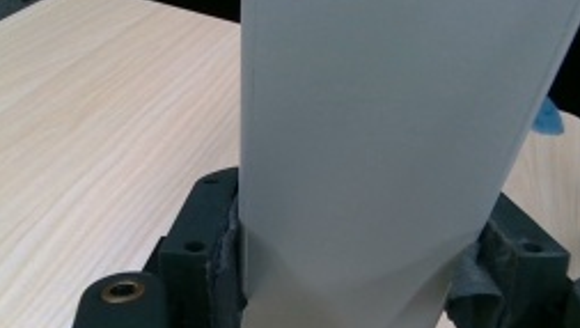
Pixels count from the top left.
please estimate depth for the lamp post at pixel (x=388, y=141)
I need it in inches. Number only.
3.0
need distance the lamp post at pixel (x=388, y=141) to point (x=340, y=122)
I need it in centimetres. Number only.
0.8
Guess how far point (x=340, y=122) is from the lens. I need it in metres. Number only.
0.074
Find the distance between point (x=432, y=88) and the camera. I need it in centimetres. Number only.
7.0
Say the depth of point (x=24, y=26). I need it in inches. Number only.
20.9
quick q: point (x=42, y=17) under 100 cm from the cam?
Yep.
